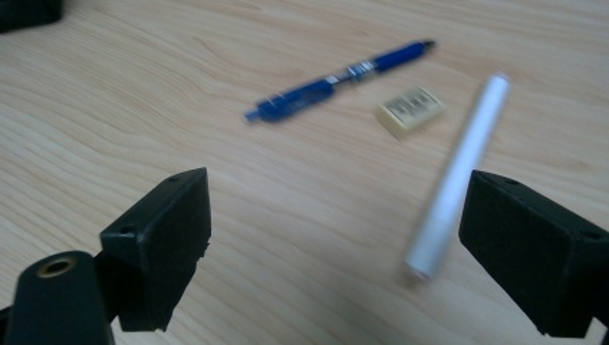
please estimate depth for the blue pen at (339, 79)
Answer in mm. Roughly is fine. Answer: 202 mm
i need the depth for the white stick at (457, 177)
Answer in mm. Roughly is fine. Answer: 158 mm
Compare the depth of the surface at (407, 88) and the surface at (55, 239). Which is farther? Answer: the surface at (407, 88)
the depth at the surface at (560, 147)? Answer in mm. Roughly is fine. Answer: 176 mm
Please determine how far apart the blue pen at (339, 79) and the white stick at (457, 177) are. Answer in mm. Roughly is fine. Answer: 94 mm
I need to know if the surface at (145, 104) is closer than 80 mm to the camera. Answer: no
